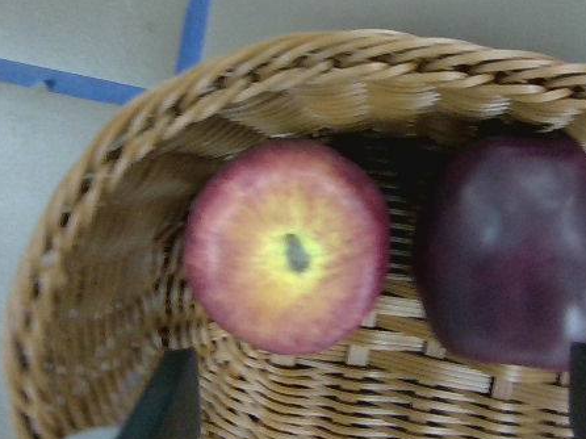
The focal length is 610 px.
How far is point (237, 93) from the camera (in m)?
0.20
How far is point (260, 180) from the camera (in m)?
0.20
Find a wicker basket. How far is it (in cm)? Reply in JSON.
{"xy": [100, 301], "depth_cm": 22.8}
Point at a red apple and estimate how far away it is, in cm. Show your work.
Pixel: (289, 225)
Edge pixels: (231, 333), (344, 158)
Apparent size = sqrt((344 - 231)**2 + (333 - 158)**2) = 208 px
Actual size ~ 7.0 cm
Distance = focal length * actual size / apparent size = 610 * 7.0 / 208 = 20.5 cm
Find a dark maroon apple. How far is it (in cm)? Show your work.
Pixel: (523, 266)
Edge pixels: (523, 133), (523, 364)
Apparent size = 364 - 133 = 231 px
Actual size ~ 7.7 cm
Distance = focal length * actual size / apparent size = 610 * 7.7 / 231 = 20.3 cm
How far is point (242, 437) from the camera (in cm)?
26.9
